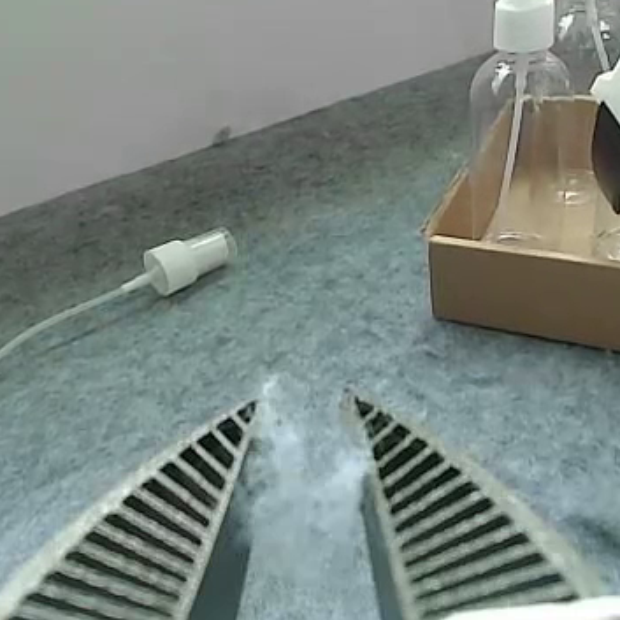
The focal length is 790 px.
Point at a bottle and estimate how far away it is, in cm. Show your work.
Location: (519, 85)
Endpoints: (471, 87), (569, 90)
Size in the image = sqrt((569 - 471)^2 + (90 - 87)^2) = 98 px
Actual size ≈ 3.9 cm
Depth = focal length * actual size / size in the image = 790 * 3.9 / 98 = 31.4 cm
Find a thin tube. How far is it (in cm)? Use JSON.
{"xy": [139, 281], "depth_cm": 37.1}
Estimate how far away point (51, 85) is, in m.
0.441
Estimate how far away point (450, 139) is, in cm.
48.1
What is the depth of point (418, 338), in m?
0.331
